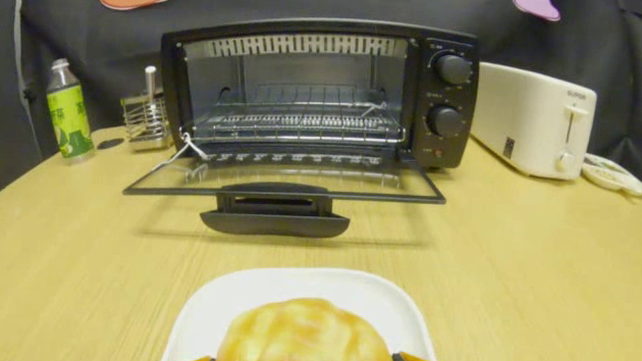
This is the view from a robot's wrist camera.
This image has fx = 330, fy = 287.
Checking the white square plate seen at (299, 286) against the spot at pixel (55, 67), the farther from the camera turns out to be the spot at pixel (55, 67).
As the crow flies, the green-labelled bottle seen at (68, 112) to the white square plate seen at (299, 286) is 47.1 cm.
The depth of the spot at pixel (83, 66) is 60.4 cm.
distance from the spot at pixel (268, 265) to the door handle seen at (275, 219) is roughly 3.8 cm
The scene depth at the black toaster oven seen at (319, 97) is 54.4 cm.
